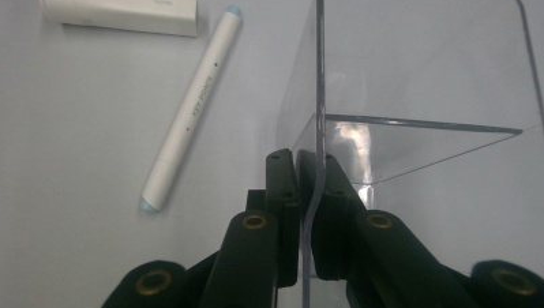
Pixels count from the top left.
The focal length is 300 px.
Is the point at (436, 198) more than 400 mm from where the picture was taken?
No
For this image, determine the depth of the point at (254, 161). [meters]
0.188 m
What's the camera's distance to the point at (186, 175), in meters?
0.179 m
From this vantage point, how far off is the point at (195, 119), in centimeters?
18.1 cm
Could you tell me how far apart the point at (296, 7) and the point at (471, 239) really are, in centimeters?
20.5 cm
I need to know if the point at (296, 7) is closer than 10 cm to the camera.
No
